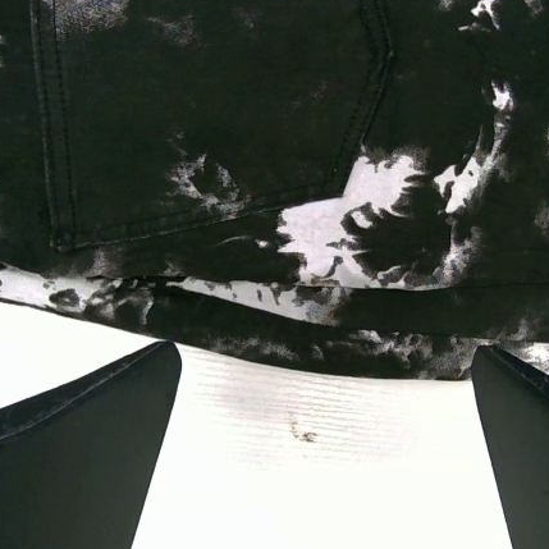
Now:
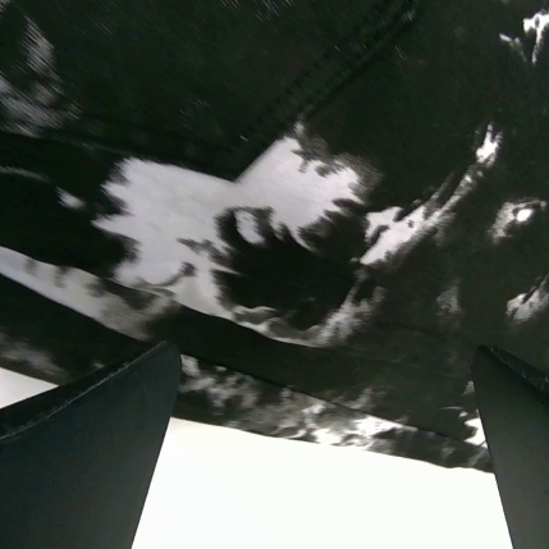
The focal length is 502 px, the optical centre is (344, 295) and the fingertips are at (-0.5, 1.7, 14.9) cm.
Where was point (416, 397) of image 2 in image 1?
out of view
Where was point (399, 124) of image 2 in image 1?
[420, 114]
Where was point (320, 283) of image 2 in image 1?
[423, 236]
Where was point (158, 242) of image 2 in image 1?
[315, 250]
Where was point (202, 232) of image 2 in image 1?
[337, 234]
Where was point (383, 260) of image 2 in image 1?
[464, 206]
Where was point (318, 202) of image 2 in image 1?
[395, 185]
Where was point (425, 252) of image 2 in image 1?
[498, 190]
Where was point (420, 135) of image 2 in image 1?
[440, 113]
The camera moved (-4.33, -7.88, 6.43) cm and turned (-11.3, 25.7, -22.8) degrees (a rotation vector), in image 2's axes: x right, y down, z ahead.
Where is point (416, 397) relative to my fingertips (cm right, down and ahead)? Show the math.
In image 1: out of view, so can't triangulate
Estimated depth ~ 26.4 cm
Right of the camera = (x - centre x) * depth / focal length = (416 - 344) * 26.4 / 502 = 3.8 cm
Down from the camera = (y - centre y) * depth / focal length = (397 - 295) * 26.4 / 502 = 5.4 cm
Offset = (right, down, depth) - fingertips = (3.8, 5.4, 26.4) - (-0.5, 1.7, 14.9) = (4.3, 3.7, 11.5) cm
If I closed now, would that point be between the fingertips? no
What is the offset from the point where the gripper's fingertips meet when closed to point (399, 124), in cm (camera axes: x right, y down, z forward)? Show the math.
In image 1: (420, 114)
Lens distortion: small
Without the rotation = (420, 114) rotated by (11.3, -25.7, 22.8) degrees = (286, -4)
Parallax in y = -4 - 124 = -128 px
Pixels from centre = -4 - 295 = -299 px
Depth = (focal length * move down - pixels from centre * move ahead) / parallax = (502 * (-7.88) - (-299) * 6.43) / (-128) = (-3955.76 - (-1922.57)) / (-128) = -2033.19 / (-128) = 15.9 cm
Right of the camera = (x - centre x) * depth / focal length = (399 - 344) * 15.9 / 502 = 1.7 cm
Down from the camera = (y - centre y) * depth / focal length = (124 - 295) * 15.9 / 502 = -5.4 cm
Offset = (right, down, depth) - fingertips = (1.7, -5.4, 15.9) - (-0.5, 1.7, 14.9) = (2.2, -7.1, 1.0) cm
If I closed now, would that point be between the fingertips? no
